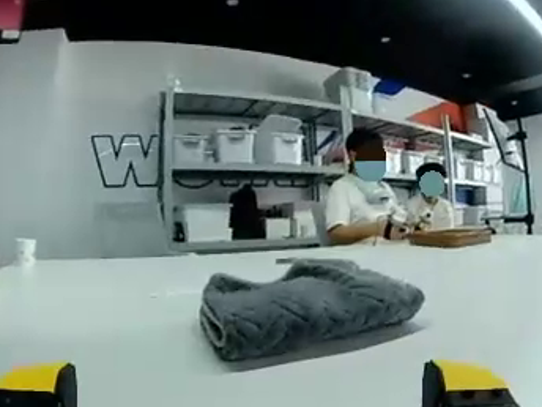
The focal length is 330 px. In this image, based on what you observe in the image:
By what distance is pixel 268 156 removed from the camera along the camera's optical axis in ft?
8.306

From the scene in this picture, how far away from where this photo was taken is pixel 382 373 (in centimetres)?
25.6

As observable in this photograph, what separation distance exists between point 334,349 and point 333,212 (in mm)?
1468

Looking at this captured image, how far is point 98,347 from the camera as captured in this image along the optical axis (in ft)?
0.976

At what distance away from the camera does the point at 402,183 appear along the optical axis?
328.1 centimetres

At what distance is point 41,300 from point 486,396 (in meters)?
0.604

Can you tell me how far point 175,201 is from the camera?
2778 mm

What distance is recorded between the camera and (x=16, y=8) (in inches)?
13.77

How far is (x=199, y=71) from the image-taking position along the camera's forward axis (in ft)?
9.653

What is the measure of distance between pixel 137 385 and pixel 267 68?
338.4 centimetres

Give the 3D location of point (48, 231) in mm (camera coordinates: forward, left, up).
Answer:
(2143, 1688, -192)

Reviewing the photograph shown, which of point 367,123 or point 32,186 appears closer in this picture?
point 32,186

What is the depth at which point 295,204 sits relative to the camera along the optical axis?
117.77 inches

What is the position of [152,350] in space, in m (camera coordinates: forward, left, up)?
(0.306, 0.121, -0.151)

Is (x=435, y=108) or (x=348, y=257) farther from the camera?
(x=435, y=108)

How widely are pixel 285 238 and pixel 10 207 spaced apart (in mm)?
2203

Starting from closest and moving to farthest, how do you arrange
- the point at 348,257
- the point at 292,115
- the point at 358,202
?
the point at 348,257, the point at 358,202, the point at 292,115

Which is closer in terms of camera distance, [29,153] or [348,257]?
[348,257]

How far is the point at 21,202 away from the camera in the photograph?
2.041 m

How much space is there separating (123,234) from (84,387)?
206.2 cm

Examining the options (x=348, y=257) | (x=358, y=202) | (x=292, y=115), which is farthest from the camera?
(x=292, y=115)

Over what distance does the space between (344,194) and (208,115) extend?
5.322ft

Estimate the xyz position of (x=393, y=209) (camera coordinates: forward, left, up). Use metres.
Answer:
(1.814, -0.691, -0.026)
